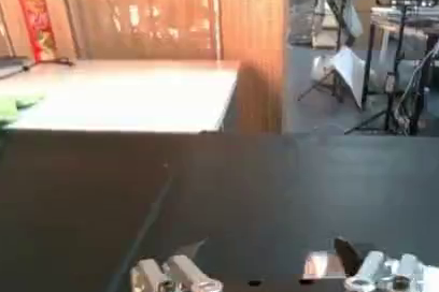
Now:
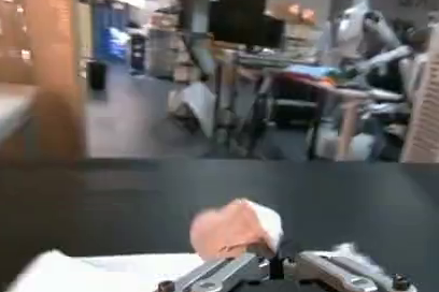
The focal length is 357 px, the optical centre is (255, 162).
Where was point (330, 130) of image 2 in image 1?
out of view
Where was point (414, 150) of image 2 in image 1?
out of view
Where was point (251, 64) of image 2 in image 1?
[415, 22]
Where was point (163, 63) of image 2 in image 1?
[300, 30]
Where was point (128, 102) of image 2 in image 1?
hidden
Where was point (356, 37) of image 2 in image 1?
out of view
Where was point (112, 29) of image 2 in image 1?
hidden
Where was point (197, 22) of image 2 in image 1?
out of view
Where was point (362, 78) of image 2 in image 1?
out of view
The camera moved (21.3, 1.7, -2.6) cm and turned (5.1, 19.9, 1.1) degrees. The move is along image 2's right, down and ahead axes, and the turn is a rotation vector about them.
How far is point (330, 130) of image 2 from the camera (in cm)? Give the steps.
Match in image 1: out of view, so can't triangulate
Estimated depth ≈ 318.4 cm
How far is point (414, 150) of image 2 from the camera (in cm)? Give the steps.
Match in image 1: out of view, so can't triangulate
Estimated depth ≈ 168.6 cm
